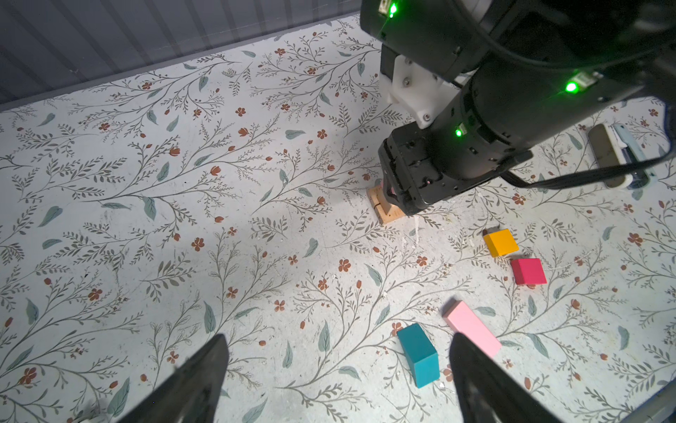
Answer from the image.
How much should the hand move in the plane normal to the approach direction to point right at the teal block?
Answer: Right by 0.092 meters / down by 0.158 meters
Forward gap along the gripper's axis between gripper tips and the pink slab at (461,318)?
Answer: 0.137 meters
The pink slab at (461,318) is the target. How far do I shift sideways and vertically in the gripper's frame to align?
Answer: Right by 0.149 meters / down by 0.145 meters
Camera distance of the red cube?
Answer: 0.304 meters
